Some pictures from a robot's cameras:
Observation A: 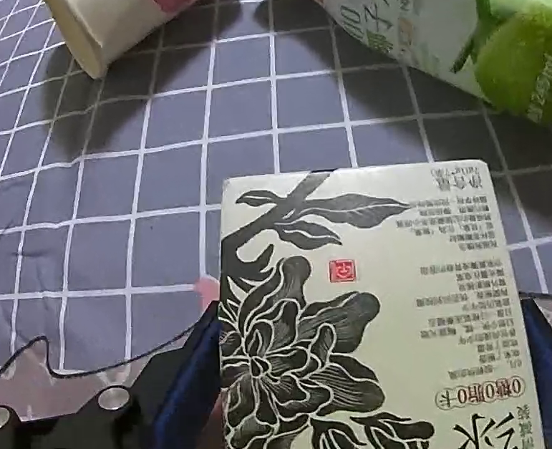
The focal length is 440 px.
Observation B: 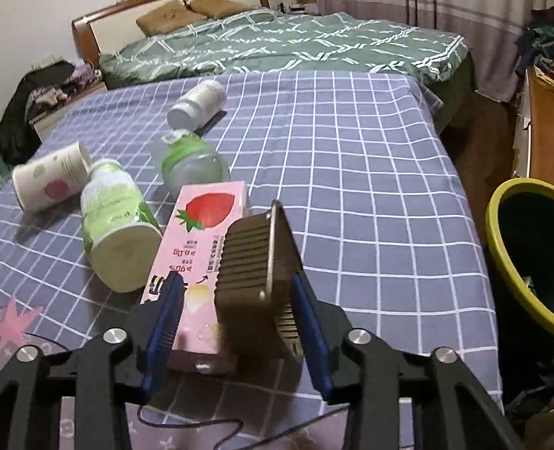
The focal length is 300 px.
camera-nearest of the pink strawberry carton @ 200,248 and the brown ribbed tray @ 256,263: brown ribbed tray
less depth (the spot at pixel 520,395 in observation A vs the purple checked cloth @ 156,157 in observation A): spot at pixel 520,395 in observation A
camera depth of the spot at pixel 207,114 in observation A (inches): 6.6
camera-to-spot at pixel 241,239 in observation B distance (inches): 5.2
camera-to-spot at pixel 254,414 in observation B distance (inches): 5.2
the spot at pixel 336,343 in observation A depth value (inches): 3.7
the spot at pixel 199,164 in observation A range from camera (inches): 6.2
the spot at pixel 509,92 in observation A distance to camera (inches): 4.8
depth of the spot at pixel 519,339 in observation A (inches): 3.4
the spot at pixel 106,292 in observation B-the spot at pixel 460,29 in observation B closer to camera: spot at pixel 106,292 in observation B
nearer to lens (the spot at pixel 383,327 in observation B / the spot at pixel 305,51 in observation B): spot at pixel 383,327 in observation B
